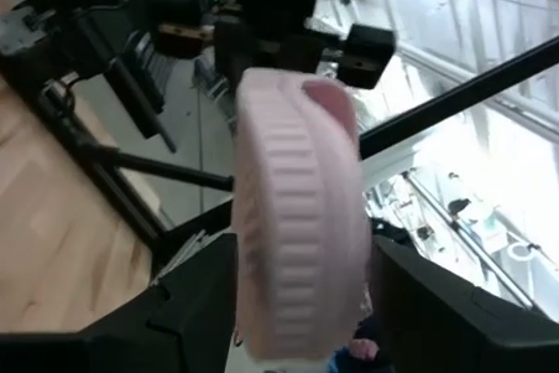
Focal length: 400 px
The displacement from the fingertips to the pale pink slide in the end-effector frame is 2 mm left, 13 mm up and 9 mm back.
